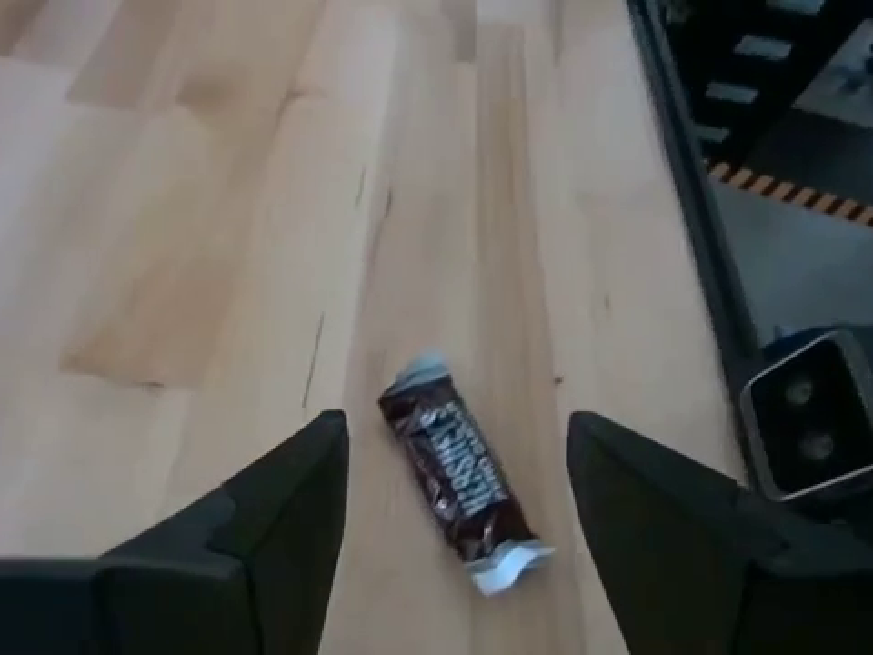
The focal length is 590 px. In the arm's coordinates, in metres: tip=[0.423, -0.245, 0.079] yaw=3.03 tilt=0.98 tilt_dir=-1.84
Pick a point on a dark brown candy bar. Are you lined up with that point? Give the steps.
Dark brown candy bar: at (468, 493)
Going straight down, the gripper lands at: (387, 545)
Offset right in the picture ≈ 0.021 m
Offset up in the picture ≈ 0.012 m
Picture right, in the arm's axes = (cos(yaw), sin(yaw)) = (cos(3.03), sin(3.03)) = (-0.994, 0.111)
Picture up, in the arm's axes = (-sin(yaw), cos(yaw)) = (-0.111, -0.994)
Move = offset right × picture right + offset up × picture up = 0.021 × (-0.994, 0.111) + 0.012 × (-0.111, -0.994) = (-0.022, -0.010) m
Goal = tip + move = (0.423, -0.245) + (-0.022, -0.010) = (0.401, -0.255) m
Length of the move = √((-0.022)² + (-0.010)²) = 0.024 m
Lined up (within 0.02 m)? 0.024 ≥ 0.02, so no
